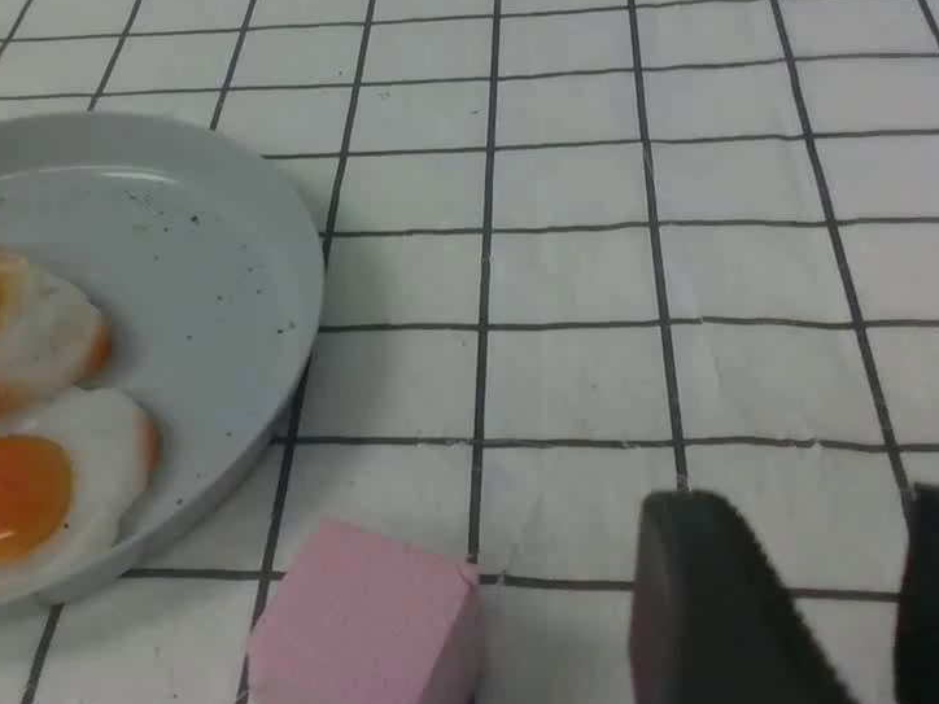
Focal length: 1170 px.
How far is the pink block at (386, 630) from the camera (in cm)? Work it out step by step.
Real size ≈ 4.5 cm
Endpoints: (253, 630), (483, 630)
Size in pixels = 483 - 253 = 230 px
Distance from the camera = focal length × real size / size in pixels = 1170 × 4.5 / 230 = 22.9 cm
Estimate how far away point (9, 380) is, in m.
0.31
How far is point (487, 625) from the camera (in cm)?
25.5
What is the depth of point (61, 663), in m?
0.26
